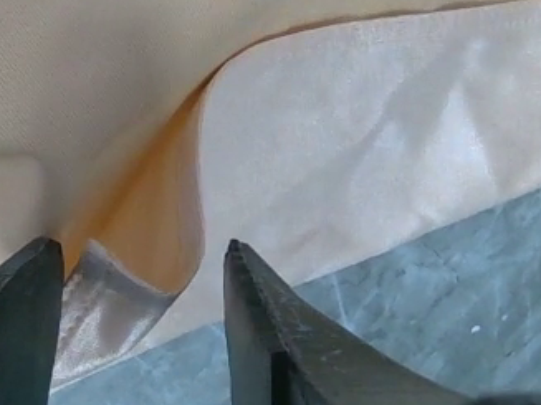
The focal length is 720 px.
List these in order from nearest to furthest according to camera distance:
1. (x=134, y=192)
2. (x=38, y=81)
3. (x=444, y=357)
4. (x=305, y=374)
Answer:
(x=305, y=374)
(x=38, y=81)
(x=134, y=192)
(x=444, y=357)

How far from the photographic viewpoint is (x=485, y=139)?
0.225 metres

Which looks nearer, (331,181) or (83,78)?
(83,78)

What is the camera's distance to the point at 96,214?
199 millimetres

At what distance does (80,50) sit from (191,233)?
0.062 m

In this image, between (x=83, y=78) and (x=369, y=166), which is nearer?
(x=83, y=78)

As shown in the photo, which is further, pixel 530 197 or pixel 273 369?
pixel 530 197

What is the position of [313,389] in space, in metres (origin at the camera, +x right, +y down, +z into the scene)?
(0.004, 0.019, 0.075)

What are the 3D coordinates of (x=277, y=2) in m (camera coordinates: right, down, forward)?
(0.001, -0.053, 0.188)

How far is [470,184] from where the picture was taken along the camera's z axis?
231 mm

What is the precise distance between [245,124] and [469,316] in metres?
0.113

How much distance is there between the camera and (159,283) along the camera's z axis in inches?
8.27

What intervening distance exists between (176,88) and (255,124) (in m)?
0.025

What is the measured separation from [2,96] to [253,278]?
9.2cm

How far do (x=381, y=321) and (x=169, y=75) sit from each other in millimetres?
114

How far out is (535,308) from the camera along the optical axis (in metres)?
0.267

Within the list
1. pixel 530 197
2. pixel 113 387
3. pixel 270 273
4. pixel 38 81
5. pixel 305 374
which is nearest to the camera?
pixel 305 374

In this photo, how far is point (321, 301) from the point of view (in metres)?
0.235

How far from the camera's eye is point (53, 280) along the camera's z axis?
132 millimetres

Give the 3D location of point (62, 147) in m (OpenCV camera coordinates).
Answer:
(-0.055, -0.014, 0.183)

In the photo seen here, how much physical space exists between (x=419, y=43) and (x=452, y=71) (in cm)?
1.4

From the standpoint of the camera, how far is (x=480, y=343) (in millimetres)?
267

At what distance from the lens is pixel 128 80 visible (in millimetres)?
182
